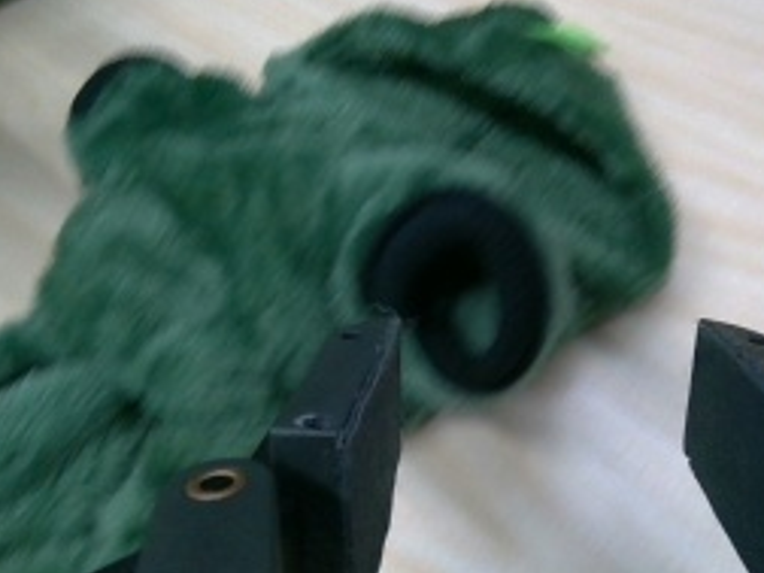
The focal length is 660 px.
Input: For a two-finger grasp, how wide is the round black cuff in m?
Output: I'd say 0.041 meters.
Input: depth from camera for the round black cuff
Use m.
Output: Roughly 0.148 meters.
